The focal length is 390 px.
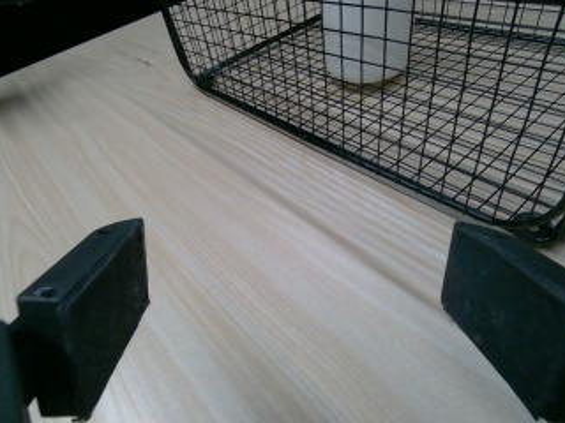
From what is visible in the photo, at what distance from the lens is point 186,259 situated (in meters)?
0.21

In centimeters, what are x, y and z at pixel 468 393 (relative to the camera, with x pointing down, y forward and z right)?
(6.6, 14.3, 6.7)

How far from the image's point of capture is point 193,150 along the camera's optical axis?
0.945 ft

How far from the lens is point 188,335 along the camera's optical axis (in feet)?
0.57

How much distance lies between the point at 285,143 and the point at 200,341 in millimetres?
154

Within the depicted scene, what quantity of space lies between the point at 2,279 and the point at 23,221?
5.3 centimetres

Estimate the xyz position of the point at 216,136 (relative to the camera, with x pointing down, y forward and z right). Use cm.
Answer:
(-5.9, 29.7, -5.2)

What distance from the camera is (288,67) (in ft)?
1.18

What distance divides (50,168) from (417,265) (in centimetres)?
28.7

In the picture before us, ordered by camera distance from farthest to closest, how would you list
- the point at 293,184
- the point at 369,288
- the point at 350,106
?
1. the point at 350,106
2. the point at 293,184
3. the point at 369,288

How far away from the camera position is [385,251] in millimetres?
195

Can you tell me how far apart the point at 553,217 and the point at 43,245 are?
274 mm

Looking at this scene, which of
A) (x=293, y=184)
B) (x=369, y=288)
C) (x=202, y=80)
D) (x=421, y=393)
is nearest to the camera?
(x=421, y=393)

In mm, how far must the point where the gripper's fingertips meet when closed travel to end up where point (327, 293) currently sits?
78

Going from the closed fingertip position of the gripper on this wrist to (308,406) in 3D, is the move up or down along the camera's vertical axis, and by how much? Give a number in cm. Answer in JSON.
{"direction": "down", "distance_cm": 6.8}

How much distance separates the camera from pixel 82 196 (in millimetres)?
266

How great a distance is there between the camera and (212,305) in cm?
18.5

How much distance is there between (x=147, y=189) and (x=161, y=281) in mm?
86

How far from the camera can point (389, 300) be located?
0.17 meters

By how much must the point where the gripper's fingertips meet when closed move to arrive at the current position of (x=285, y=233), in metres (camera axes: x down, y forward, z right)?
(0.006, 0.100, 0.000)

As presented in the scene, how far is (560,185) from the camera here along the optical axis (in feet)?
0.68

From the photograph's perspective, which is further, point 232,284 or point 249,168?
point 249,168

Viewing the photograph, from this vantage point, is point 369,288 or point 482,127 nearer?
point 369,288

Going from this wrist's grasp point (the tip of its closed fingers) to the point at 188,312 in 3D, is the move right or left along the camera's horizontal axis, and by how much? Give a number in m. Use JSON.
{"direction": "left", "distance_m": 0.047}

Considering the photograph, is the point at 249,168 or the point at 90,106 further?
the point at 90,106

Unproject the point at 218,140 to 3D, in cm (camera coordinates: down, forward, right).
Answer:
(-5.5, 29.2, -5.0)

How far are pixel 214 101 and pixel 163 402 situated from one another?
25.7 cm
